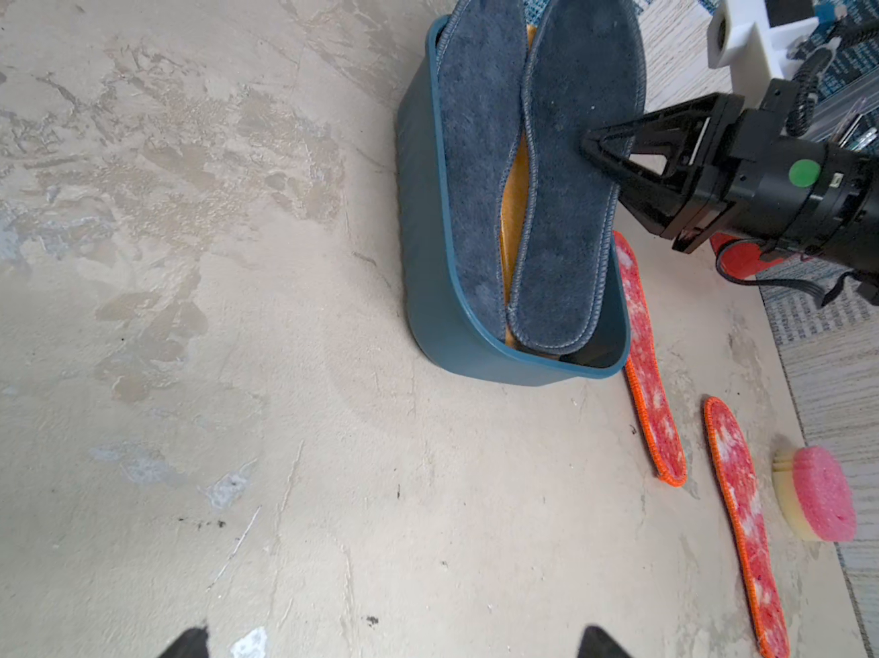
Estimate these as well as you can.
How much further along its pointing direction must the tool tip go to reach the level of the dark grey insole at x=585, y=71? 32.1 centimeters
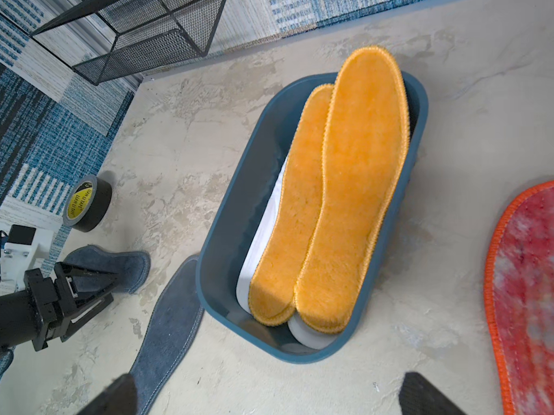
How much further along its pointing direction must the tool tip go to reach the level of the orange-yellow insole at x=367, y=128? 20.1 centimeters
